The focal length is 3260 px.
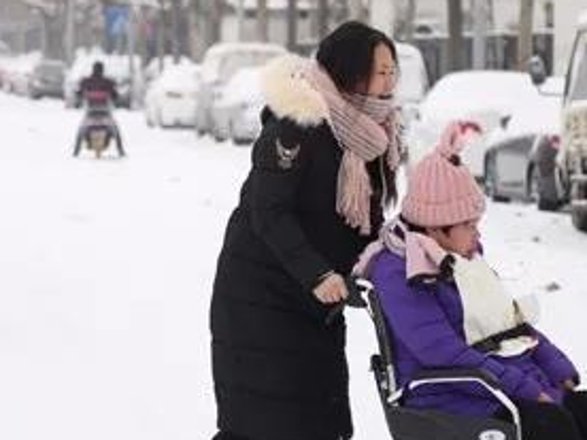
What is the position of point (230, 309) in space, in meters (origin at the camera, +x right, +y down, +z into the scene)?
(-0.18, 0.26, 9.58)

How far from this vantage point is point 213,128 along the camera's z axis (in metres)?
58.3

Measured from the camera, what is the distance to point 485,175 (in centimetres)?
3712

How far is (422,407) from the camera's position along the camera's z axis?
896 cm

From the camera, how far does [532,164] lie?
35.4 meters

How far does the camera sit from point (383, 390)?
9.12m

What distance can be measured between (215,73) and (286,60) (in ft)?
166

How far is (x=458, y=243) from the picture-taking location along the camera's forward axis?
29.5 ft

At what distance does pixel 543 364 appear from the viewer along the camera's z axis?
29.7 feet

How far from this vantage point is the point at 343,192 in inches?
373

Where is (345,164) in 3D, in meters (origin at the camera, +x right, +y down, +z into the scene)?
(0.15, -0.16, 9.45)

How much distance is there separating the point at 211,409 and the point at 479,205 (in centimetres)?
515

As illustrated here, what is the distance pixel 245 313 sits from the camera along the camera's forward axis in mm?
9530

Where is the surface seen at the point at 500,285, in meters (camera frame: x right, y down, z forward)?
(0.58, 0.18, 9.06)

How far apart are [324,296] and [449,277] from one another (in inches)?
15.4

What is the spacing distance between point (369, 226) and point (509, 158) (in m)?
26.6

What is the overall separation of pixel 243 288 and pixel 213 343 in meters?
0.20
